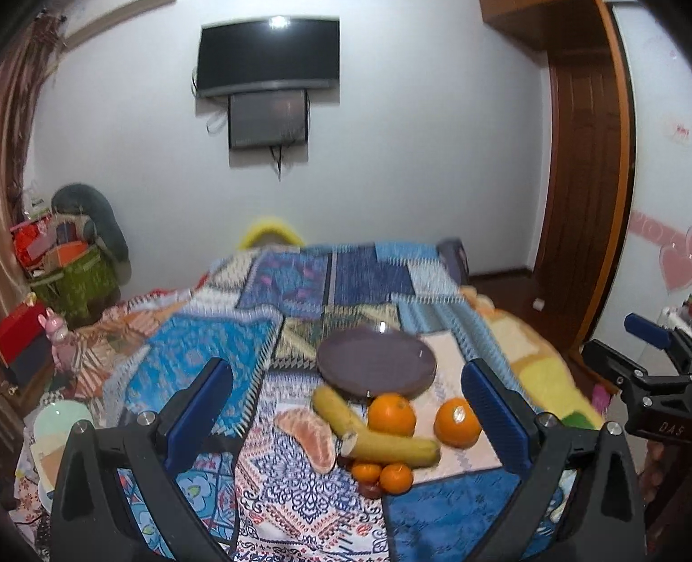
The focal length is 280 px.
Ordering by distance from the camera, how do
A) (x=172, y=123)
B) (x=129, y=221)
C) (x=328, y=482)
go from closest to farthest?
1. (x=328, y=482)
2. (x=172, y=123)
3. (x=129, y=221)

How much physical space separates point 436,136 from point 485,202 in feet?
1.958

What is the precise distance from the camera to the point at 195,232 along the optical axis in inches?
52.55

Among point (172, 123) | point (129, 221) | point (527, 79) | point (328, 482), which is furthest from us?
point (527, 79)

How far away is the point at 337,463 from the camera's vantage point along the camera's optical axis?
0.890ft

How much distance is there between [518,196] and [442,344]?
6.156ft

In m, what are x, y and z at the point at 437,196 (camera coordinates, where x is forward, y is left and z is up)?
(1.598, -0.569, 0.526)

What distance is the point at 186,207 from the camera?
4.151 ft

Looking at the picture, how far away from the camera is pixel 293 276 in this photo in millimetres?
683

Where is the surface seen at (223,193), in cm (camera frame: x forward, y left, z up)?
(129.5, 64.4, 45.9)

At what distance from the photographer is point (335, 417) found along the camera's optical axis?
313 millimetres

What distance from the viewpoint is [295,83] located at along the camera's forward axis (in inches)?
42.49

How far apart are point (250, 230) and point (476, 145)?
4.957 feet

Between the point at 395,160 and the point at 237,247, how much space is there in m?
1.008

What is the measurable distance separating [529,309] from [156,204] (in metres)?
2.448

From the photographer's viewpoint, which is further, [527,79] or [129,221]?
[527,79]

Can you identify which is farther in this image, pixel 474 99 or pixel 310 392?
pixel 474 99

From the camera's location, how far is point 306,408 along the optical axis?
0.350 m

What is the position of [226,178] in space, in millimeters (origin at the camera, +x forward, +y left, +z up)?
(1268, 622, 531)

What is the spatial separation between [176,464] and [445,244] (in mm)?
1702

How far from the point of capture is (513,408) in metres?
0.074

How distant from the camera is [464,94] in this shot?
1.336 m

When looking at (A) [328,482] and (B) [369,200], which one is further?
(B) [369,200]
